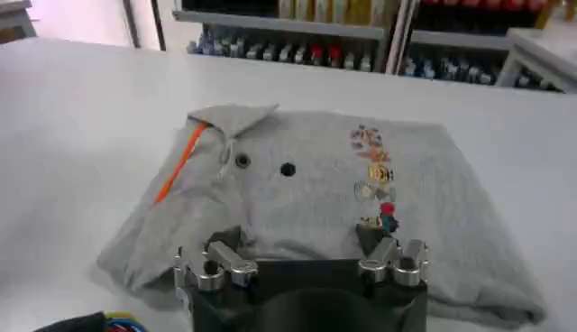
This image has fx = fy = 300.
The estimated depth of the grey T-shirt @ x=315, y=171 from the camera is 282 mm.
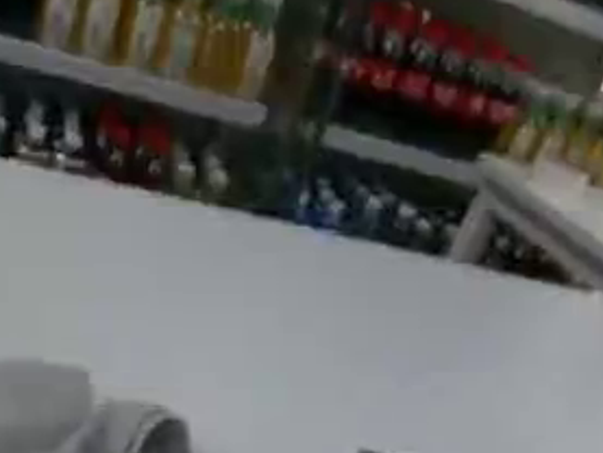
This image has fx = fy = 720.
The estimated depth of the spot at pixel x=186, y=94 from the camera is 1313 mm.
